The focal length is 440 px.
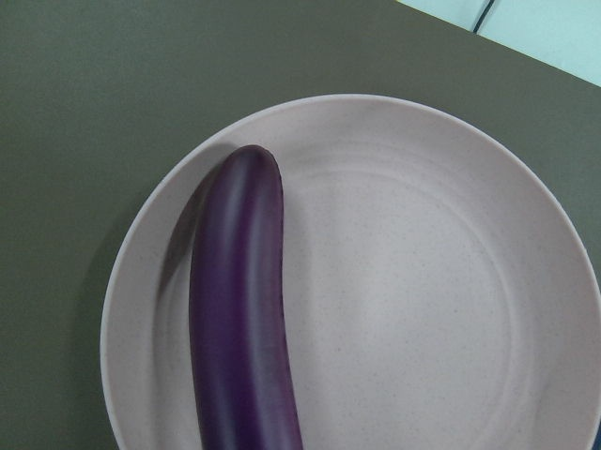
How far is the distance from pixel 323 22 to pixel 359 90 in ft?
0.159

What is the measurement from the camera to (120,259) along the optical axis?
0.647 feet

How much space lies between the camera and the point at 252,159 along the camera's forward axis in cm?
20.6

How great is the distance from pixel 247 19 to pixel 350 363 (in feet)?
0.673

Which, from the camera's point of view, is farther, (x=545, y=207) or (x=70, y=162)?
(x=70, y=162)

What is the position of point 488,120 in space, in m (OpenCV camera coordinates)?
(0.108, -0.062, 0.252)

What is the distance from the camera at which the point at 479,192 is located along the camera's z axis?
229 mm

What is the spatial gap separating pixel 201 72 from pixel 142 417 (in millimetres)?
185

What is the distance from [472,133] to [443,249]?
0.061 metres

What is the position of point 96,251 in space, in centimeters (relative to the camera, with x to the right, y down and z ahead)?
(-10.9, 1.3, 23.2)

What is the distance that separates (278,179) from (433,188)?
0.086 m

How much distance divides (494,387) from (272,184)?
0.150 metres

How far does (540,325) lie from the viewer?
219mm

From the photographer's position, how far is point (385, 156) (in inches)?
9.25

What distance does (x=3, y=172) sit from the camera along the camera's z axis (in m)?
0.239

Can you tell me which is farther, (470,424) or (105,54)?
(105,54)

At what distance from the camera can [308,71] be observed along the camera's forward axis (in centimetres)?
25.4

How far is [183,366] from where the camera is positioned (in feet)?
0.699

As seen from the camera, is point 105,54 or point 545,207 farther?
point 105,54

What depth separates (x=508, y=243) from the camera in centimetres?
22.7

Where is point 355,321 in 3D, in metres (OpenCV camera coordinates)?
(0.028, 0.048, 0.224)
